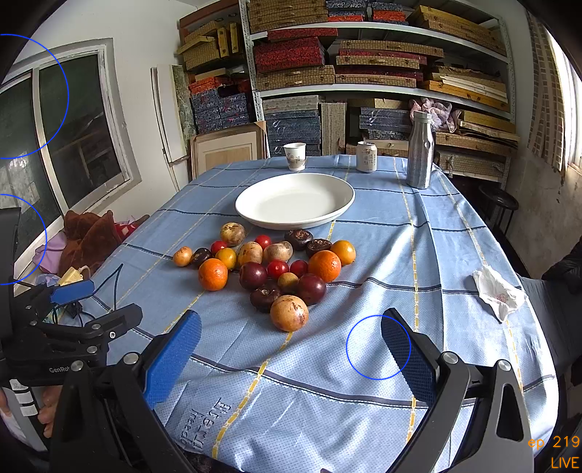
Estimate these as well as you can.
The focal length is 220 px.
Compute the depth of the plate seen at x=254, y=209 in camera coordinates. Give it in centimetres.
49.2 cm.

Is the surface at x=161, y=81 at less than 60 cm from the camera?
No.

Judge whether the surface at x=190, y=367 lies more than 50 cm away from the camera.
No.

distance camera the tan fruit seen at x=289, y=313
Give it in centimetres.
23.9 cm.

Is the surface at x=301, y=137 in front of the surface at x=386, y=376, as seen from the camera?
No.

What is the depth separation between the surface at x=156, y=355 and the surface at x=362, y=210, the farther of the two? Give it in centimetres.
39.1 cm.

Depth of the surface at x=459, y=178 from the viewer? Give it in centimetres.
118.0 cm.

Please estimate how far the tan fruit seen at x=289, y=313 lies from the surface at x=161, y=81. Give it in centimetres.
183.4 cm.

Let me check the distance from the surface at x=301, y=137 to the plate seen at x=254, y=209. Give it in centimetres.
118.7 cm.

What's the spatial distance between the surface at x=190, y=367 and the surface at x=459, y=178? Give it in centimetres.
171.0 cm.

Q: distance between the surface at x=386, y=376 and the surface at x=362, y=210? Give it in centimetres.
35.1 cm.

